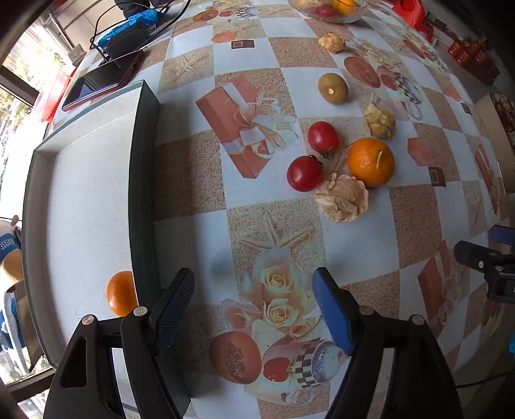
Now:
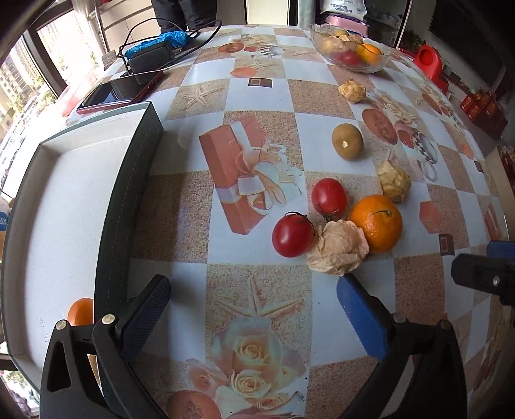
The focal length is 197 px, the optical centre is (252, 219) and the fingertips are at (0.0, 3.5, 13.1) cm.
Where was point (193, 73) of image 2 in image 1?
[174, 46]
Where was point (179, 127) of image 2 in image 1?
[174, 98]
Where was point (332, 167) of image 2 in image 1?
[322, 111]
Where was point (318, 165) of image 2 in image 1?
[309, 111]
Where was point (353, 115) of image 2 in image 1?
[335, 64]
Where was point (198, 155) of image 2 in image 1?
[198, 118]
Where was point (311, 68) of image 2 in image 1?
[289, 24]
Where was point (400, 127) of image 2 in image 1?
[383, 72]
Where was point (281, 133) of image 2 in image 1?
[271, 88]
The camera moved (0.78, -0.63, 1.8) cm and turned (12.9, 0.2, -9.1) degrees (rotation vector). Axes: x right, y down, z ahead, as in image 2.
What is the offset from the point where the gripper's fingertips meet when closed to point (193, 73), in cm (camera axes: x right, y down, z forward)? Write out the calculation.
Match in image 1: (174, 46)
Lens distortion: too large to triangulate
Estimated depth ≈ 19.3 cm
Right of the camera ≈ -7.5 cm
Down from the camera ≈ -18.5 cm
Offset = (right, down, depth) - fingertips = (-7.5, -18.5, 19.3) - (0.0, 3.5, 13.1) = (-7.5, -22.0, 6.2) cm
If I closed now, would that point be between the fingertips? no
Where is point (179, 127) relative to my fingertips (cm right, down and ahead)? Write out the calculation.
Match in image 1: (174, 98)
Lens distortion: large, but it has little effect on this depth
With the camera's turn undone = (174, 98) rotated by (-12.9, -0.2, 9.1) degrees = (196, 143)
Disparity in x = 196 - 179 = 17 px
Pixels from centre = 196 - 252 = -56 px
Depth = (focal length * move right - pixels from centre * move ahead) / disparity = (197 * 0.78 - (-56) * 1.8) / 17 = (153.66 - (-100.8)) / 17 = 254.46 / 17 = 15.0 cm
Right of the camera ≈ -6.4 cm
Down from the camera ≈ -8.0 cm
Offset = (right, down, depth) - fingertips = (-6.4, -8.0, 15.0) - (0.0, 3.5, 13.1) = (-6.4, -11.5, 1.9) cm
If I closed now, would that point be between the fingertips? no
